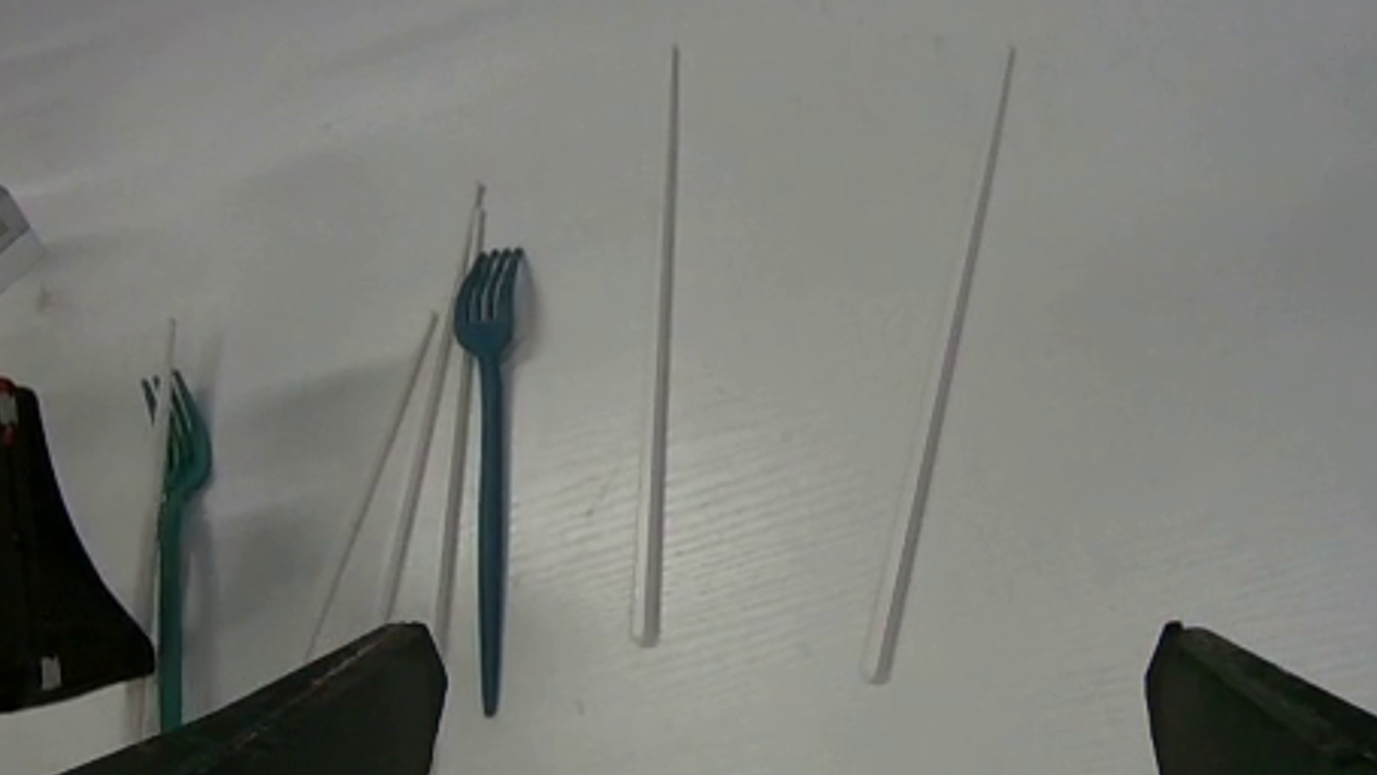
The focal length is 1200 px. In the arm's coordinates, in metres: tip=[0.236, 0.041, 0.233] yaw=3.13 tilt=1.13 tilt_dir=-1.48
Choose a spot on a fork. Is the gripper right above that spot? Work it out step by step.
Fork: pixel (482, 310)
Where the gripper would land: (959, 742)
Gap right in the image: about -0.168 m
Gap up in the image: about 0.158 m
Image right, in the arm's axes = (cos(yaw), sin(yaw)) = (cos(3.13), sin(3.13)) = (-1.000, 0.012)
Image up, in the arm's axes = (-sin(yaw), cos(yaw)) = (-0.012, -1.000)
Move = gap right * image right + gap up * image up = -0.168 * (-1.000, 0.012) + 0.158 * (-0.012, -1.000) = (0.166, -0.160) m
Goal = tip + move = (0.236, 0.041) + (0.166, -0.160) = (0.402, -0.119) m
Distance to move = sqrt(0.166^2 + (-0.160)^2) = 0.231 m
Lined up (within 0.02 m)? 0.231 >= 0.02, so no
